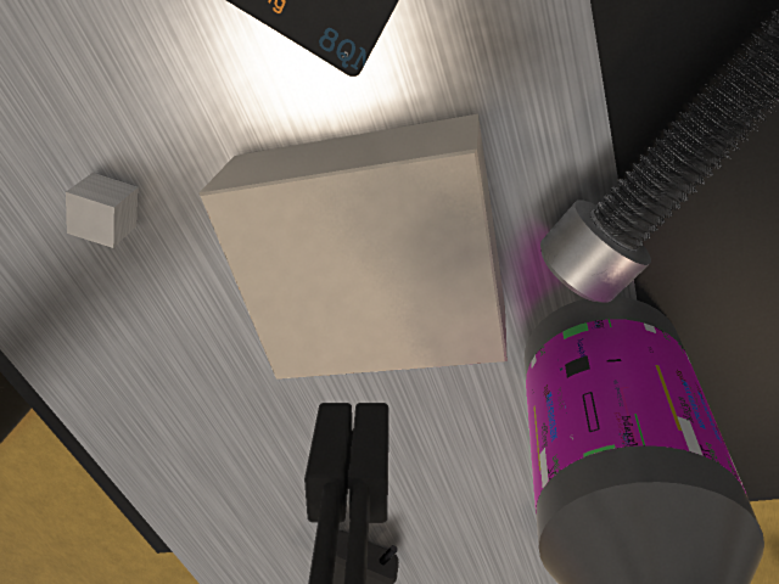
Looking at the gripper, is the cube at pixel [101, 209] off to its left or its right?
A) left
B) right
A) left
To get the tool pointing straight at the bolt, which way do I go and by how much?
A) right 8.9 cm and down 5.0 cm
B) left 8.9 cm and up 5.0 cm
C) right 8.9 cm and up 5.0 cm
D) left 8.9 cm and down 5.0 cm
C) right 8.9 cm and up 5.0 cm
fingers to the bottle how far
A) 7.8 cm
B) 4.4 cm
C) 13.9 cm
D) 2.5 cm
A) 7.8 cm
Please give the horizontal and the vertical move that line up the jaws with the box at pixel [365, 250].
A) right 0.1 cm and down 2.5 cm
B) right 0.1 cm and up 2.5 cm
B) right 0.1 cm and up 2.5 cm
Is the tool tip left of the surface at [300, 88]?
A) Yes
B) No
B) No
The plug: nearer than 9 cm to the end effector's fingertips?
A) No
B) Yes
A) No
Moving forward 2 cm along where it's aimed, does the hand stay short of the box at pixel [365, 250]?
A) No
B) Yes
B) Yes
